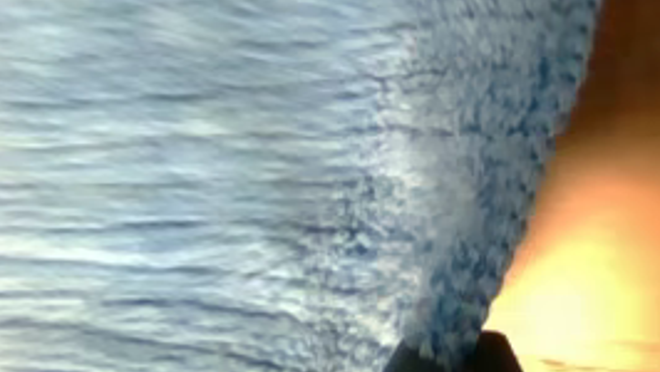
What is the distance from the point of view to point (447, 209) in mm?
122

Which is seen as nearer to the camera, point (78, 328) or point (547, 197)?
point (547, 197)

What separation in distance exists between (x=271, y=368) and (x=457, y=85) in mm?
63

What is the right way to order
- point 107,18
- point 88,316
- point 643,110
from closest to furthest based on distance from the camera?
1. point 643,110
2. point 107,18
3. point 88,316

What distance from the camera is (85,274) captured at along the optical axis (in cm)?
15.3

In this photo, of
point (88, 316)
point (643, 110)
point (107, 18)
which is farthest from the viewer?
point (88, 316)

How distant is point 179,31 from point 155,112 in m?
0.015

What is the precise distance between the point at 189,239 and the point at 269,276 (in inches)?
0.60

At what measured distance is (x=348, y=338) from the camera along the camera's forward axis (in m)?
0.137

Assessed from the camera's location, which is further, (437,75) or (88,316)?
(88,316)

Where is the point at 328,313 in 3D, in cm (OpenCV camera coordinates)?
(0.0, 2.1, 13.7)

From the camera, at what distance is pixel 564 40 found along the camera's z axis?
0.108 metres

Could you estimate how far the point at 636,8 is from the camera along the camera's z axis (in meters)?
0.103

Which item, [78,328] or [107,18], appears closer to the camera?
[107,18]

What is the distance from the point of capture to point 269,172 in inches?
5.20

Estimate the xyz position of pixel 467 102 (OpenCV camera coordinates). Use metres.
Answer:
(0.020, -0.012, 0.115)

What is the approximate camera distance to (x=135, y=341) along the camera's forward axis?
0.156 m

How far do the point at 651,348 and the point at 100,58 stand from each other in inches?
3.89

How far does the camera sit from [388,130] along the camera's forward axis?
12.1 centimetres

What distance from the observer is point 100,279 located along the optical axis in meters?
0.153

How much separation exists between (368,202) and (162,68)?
1.53 inches

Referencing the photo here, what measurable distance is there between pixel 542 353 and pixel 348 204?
40mm

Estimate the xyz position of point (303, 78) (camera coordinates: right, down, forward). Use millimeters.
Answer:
(-4, -17, 123)
